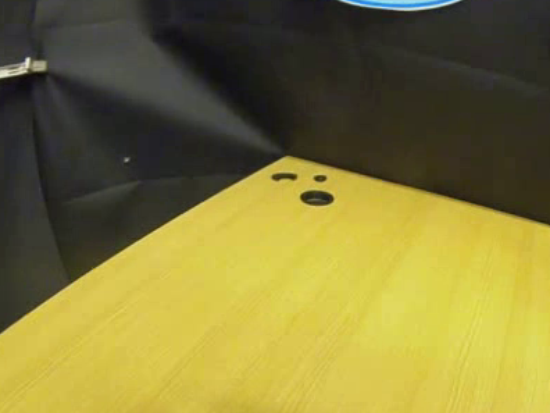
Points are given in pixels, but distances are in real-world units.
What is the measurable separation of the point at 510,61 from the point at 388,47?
0.584 ft

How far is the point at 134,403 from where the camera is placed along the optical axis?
34.0 cm

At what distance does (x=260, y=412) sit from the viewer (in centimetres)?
33.5

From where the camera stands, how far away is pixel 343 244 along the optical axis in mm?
593

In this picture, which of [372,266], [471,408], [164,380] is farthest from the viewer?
[372,266]

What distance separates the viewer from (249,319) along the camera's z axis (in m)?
0.450

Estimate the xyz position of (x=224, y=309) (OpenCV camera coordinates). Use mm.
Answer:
(-58, 121, 464)

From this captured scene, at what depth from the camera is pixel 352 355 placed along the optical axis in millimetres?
399

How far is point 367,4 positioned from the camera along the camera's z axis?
1.864 feet

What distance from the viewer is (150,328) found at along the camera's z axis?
0.432 meters

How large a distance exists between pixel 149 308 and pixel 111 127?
18.56 inches

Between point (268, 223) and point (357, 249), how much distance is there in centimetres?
13.9

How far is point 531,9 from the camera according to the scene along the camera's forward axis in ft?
1.515

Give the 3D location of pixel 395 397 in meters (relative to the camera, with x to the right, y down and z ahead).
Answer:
(0.096, 0.190, 0.347)

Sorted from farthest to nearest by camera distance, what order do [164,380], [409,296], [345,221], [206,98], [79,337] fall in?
[206,98]
[345,221]
[409,296]
[79,337]
[164,380]

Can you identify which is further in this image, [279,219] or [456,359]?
[279,219]

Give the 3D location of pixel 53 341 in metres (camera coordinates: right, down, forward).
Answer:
(-0.243, 0.142, 0.405)

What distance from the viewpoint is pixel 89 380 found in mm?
362

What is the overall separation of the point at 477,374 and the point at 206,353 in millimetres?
262

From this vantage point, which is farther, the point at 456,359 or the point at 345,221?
the point at 345,221

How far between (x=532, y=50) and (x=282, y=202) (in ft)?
1.478

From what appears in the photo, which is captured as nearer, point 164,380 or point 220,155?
point 164,380

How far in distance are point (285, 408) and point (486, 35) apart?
22.10 inches
